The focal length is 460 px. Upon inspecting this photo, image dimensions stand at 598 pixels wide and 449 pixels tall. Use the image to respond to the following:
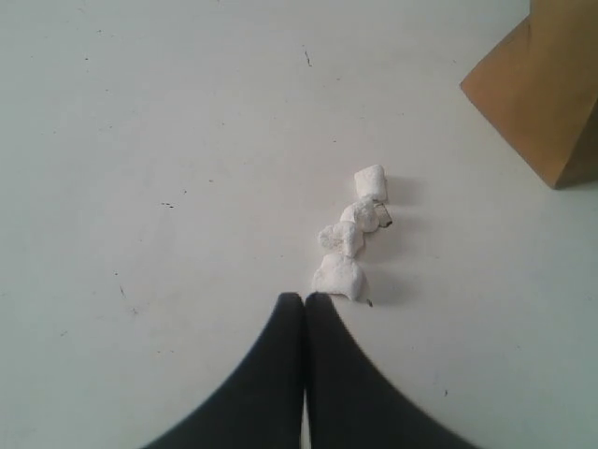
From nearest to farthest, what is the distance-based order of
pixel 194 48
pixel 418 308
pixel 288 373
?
1. pixel 288 373
2. pixel 418 308
3. pixel 194 48

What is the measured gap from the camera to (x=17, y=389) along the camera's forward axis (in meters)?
0.22

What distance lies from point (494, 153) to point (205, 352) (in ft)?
0.88

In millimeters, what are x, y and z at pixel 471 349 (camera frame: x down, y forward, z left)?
(77, 246, -92)

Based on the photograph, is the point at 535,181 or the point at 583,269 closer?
the point at 583,269

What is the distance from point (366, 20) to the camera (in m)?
0.52

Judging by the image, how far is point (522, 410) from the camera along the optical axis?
225 millimetres

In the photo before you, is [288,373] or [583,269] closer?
[288,373]

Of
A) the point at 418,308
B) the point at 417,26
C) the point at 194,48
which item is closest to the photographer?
the point at 418,308

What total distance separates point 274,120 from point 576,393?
0.895 feet

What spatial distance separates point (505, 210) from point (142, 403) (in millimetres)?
257

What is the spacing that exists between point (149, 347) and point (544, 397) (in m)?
0.20

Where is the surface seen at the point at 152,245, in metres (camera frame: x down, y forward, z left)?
(0.026, 0.283, 0.089)

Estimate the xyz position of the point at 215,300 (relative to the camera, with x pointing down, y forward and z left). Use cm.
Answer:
(5.4, 25.8, 4.7)

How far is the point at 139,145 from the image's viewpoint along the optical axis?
34.9cm

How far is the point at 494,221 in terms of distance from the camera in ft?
1.03

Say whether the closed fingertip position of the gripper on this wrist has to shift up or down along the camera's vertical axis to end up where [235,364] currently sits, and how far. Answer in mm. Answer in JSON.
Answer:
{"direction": "down", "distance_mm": 49}

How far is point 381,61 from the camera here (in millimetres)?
460

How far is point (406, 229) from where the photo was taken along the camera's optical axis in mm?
303

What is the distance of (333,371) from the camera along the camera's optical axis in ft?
0.26

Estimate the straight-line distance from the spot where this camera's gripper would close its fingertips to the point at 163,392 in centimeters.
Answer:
13.6

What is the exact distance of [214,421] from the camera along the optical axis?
0.07 meters

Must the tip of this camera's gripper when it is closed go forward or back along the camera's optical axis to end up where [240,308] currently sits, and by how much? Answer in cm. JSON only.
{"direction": "forward", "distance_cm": 13.6}

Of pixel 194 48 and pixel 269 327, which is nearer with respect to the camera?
pixel 269 327

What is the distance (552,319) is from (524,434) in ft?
0.24

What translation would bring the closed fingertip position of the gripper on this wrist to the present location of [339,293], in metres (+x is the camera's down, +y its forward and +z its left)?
(0.019, 0.139, -0.022)

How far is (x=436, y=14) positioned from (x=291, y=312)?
531mm
